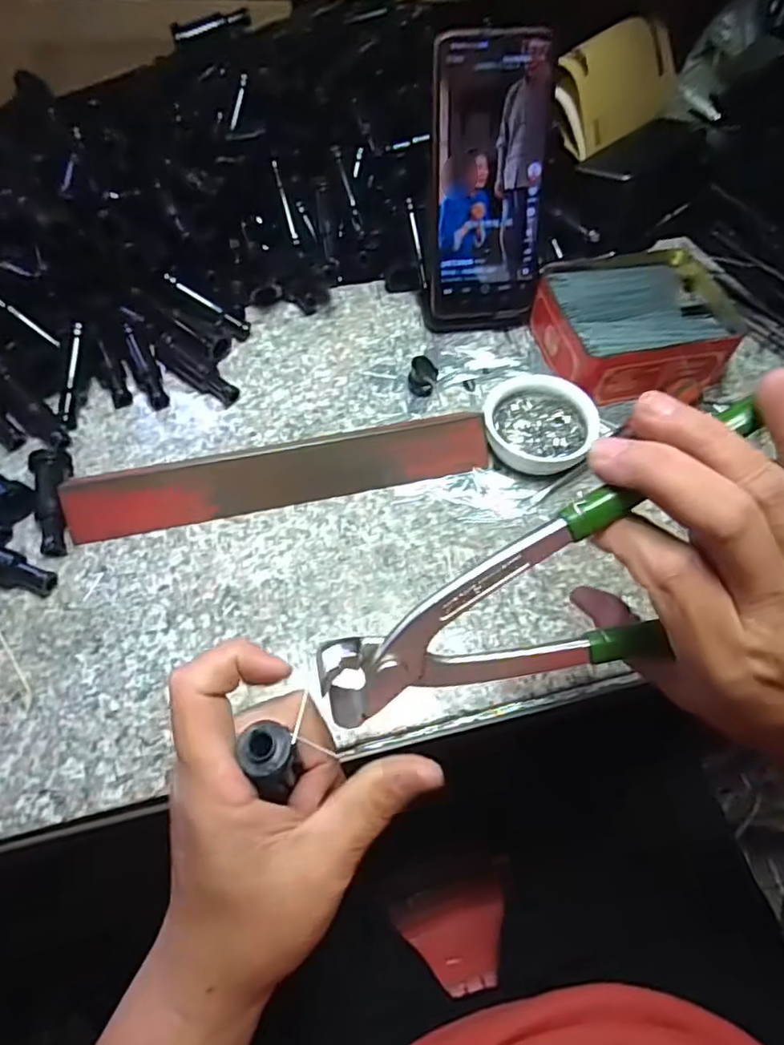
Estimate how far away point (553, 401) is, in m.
0.40
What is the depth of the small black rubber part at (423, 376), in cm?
43.2
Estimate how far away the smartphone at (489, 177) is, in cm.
41.5
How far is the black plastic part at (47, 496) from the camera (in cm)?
37.0
